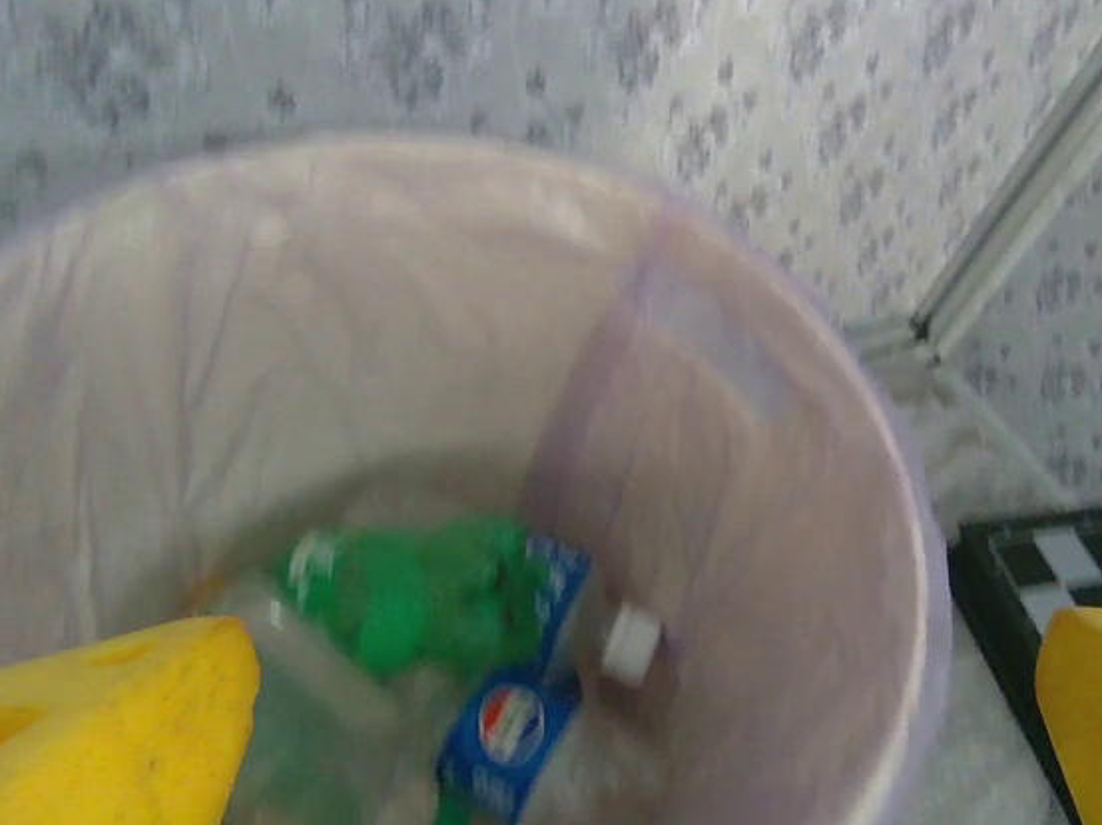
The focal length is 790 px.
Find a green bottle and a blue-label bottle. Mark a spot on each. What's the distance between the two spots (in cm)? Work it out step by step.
Green bottle: at (407, 598), depth ~ 31.7 cm
Blue-label bottle: at (513, 732), depth ~ 32.5 cm
Difference in the image plane ~ 7.2 cm
Depth difference = 32.5 - 31.7 = 0.8 cm
Straight-line distance = sqrt(difference in the image plane**2 + depth difference**2) = sqrt(7.2**2 + 0.8**2) = 7.2 cm
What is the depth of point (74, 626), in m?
0.261
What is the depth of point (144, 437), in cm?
28.5
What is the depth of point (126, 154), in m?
0.305
